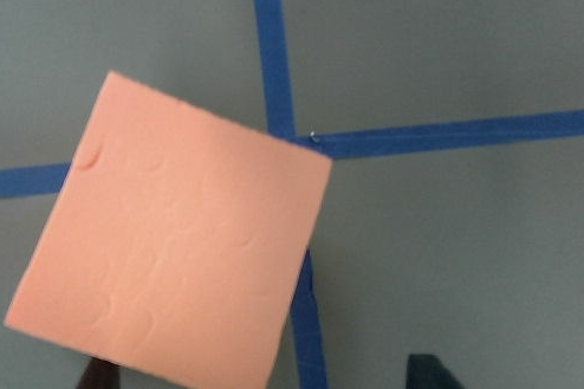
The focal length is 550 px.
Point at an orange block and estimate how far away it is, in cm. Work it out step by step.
Position in the image: (173, 238)
Edges: (130, 367), (228, 121)
Span in pixels = √((228 − 130)² + (367 − 121)²) = 265 px
Actual span ≈ 6.5 cm
Depth = focal length × actual span / span in pixels = 550 × 6.5 / 265 = 13.5 cm
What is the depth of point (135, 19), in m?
0.203
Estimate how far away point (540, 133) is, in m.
0.216
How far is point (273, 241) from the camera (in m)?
0.137
